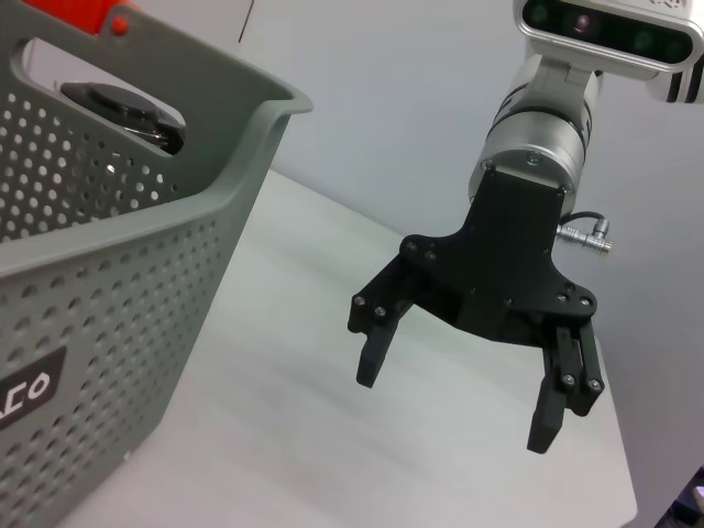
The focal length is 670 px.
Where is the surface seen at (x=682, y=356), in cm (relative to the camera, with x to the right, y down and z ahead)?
(41.3, 10.9, 82.9)

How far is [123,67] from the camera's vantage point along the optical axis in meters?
0.351

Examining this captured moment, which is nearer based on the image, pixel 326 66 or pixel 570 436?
pixel 570 436

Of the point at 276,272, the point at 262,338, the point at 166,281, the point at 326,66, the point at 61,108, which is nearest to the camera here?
the point at 166,281

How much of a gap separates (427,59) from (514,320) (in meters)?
0.538

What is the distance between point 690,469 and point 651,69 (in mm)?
729

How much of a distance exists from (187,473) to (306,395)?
120 mm

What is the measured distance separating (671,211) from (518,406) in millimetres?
359

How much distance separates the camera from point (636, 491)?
0.901 m

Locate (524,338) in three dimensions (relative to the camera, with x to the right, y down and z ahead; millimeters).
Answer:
(85, 33, 320)

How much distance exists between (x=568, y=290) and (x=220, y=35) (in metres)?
0.633

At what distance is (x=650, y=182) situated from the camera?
76.9cm

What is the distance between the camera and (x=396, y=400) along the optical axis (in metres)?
0.487

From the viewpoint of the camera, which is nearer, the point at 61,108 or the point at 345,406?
the point at 61,108

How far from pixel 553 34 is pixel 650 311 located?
0.585 metres

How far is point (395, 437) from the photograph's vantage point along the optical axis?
44.3 cm

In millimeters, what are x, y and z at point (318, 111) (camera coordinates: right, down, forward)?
(-33, -195, 834)

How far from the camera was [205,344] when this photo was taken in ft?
1.472

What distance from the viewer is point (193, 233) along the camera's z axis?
0.829 ft

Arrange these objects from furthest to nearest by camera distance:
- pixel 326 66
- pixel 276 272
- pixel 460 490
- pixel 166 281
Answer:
1. pixel 326 66
2. pixel 276 272
3. pixel 460 490
4. pixel 166 281

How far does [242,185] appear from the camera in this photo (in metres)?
0.259

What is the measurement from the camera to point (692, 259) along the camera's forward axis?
787 millimetres

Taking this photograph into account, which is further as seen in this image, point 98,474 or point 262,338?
point 262,338
